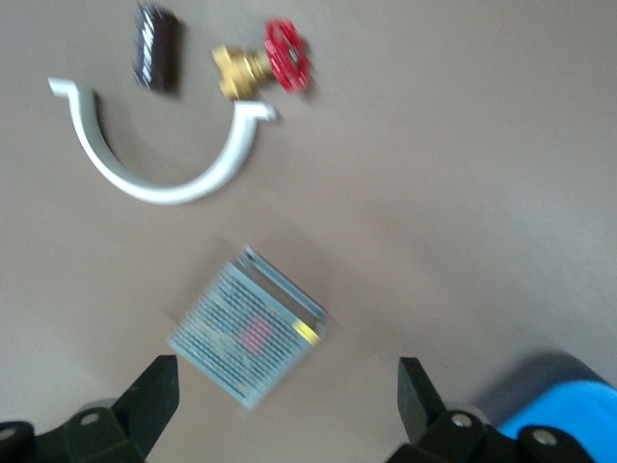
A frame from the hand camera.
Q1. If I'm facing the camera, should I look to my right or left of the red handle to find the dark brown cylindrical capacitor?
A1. Right.

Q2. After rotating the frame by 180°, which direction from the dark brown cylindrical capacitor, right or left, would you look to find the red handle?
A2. Left.

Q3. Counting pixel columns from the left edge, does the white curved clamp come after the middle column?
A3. No.

